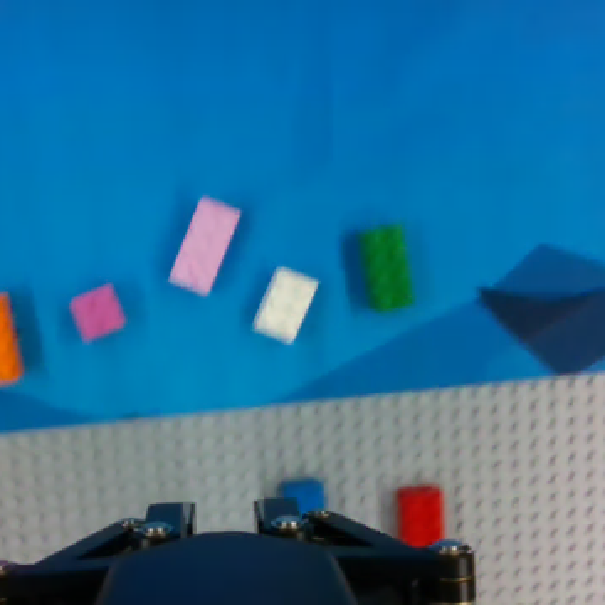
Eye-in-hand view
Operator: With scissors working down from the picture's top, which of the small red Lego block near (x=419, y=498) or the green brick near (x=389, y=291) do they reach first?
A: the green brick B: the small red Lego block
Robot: A
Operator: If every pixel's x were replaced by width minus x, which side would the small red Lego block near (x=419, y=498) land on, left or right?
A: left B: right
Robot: A
